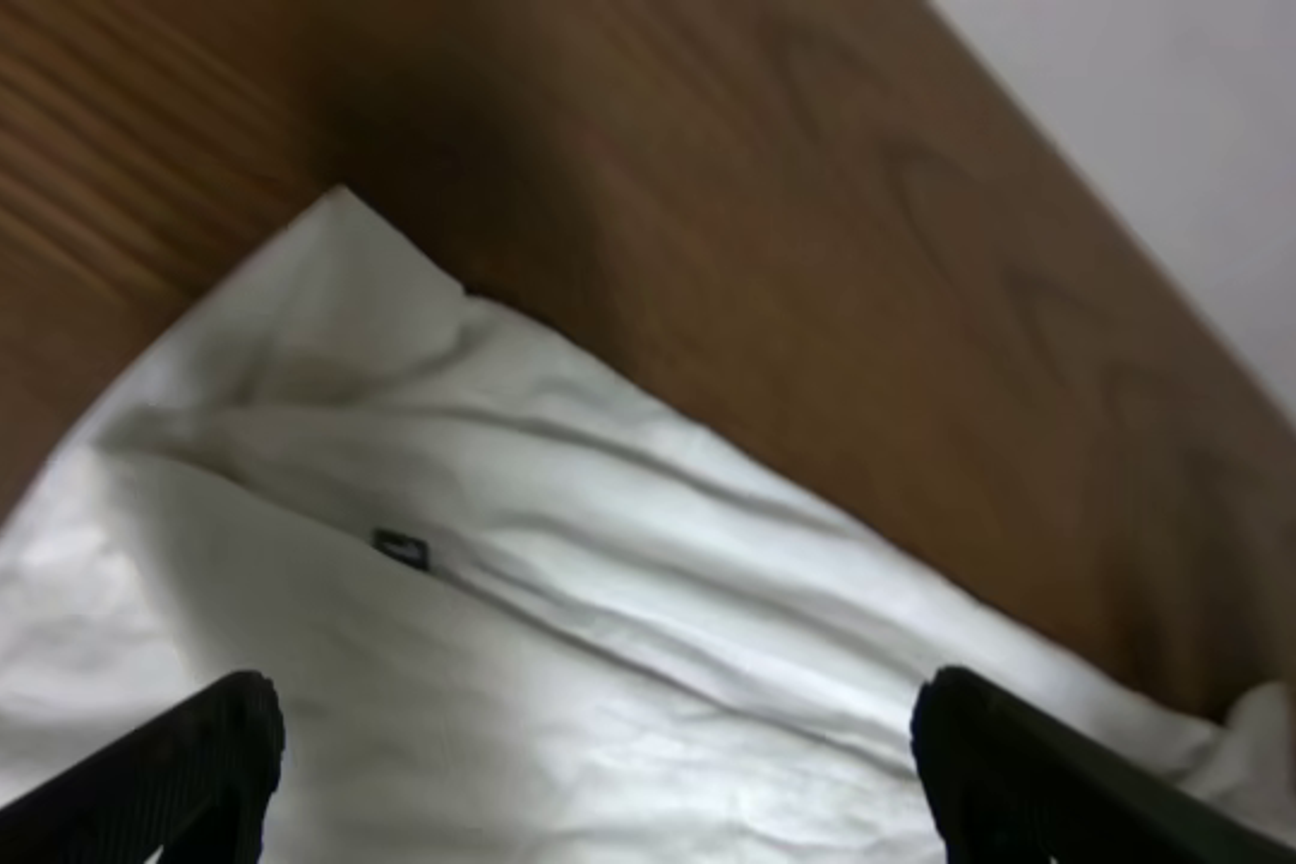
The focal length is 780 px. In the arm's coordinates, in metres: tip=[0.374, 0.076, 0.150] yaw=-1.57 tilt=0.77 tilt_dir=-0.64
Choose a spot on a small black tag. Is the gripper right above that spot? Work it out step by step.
Small black tag: pixel (394, 543)
Spot straight below the gripper: (325, 608)
Gap right in the image ≈ 0.017 m
Gap up in the image ≈ 0.019 m
Image right, in the arm's axes = (cos(yaw), sin(yaw)) = (cos(-1.57), sin(-1.57)) = (0.001, -1.000)
Image up, in the arm's axes = (-sin(yaw), cos(yaw)) = (1.000, 0.001)
Move = gap right * image right + gap up * image up = 0.017 * (0.001, -1.000) + 0.019 * (1.000, 0.001) = (0.019, -0.017) m
New position = tip + move = (0.374, 0.076) + (0.019, -0.017) = (0.393, 0.059) m
Length of the move = sqrt(0.019^2 + (-0.017)^2) = 0.025 m
Lined up (within 0.02 m)? 0.025 >= 0.02, so no
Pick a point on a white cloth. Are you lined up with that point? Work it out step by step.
White cloth: pixel (613, 694)
Spot straight below the gripper: (325, 608)
Gap right in the image ≈ 0.097 m
Gap up in the image ≈ -0.033 m
Image right, in the arm's axes = (cos(yaw), sin(yaw)) = (cos(-1.57), sin(-1.57)) = (0.001, -1.000)
Image up, in the arm's axes = (-sin(yaw), cos(yaw)) = (1.000, 0.001)
Move = gap right * image right + gap up * image up = 0.097 * (0.001, -1.000) + (-0.033) * (1.000, 0.001) = (-0.033, -0.097) m
New position = tip + move = (0.374, 0.076) + (-0.033, -0.097) = (0.341, -0.021) m
Length of the move = sqrt((-0.033)^2 + (-0.097)^2) = 0.102 m
Lined up (within 0.02 m)? 0.102 >= 0.02, so no
